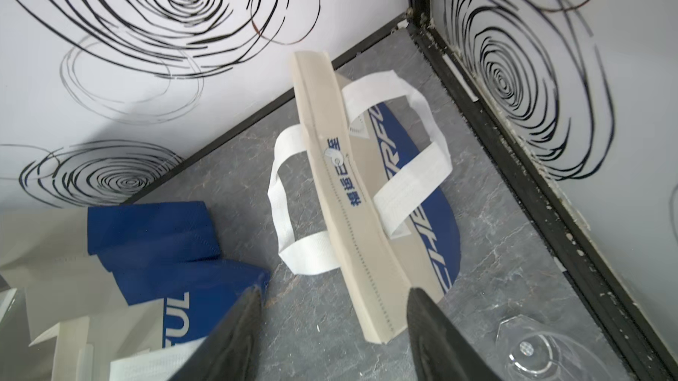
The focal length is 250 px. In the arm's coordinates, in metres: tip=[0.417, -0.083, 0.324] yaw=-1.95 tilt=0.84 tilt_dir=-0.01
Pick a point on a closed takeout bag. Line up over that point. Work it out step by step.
Closed takeout bag: at (347, 204)
Where the gripper would land: (370, 282)
Error right in the image ~ -0.015 m
Error up in the image ~ 0.041 m
Image right, in the arm's axes = (cos(yaw), sin(yaw)) = (cos(-1.95), sin(-1.95)) = (-0.370, -0.929)
Image up, in the arm's axes = (-sin(yaw), cos(yaw)) = (0.929, -0.370)
Move = error right * image right + error up * image up = -0.015 * (-0.370, -0.929) + 0.041 * (0.929, -0.370) = (0.044, -0.001) m
Target = tip + move = (0.417, -0.083) + (0.044, -0.001) = (0.461, -0.084) m
Length of the move = sqrt(0.044**2 + (-0.001)**2) = 0.044 m
Lined up before moving (within 0.02 m)? 0.044 >= 0.02, so no
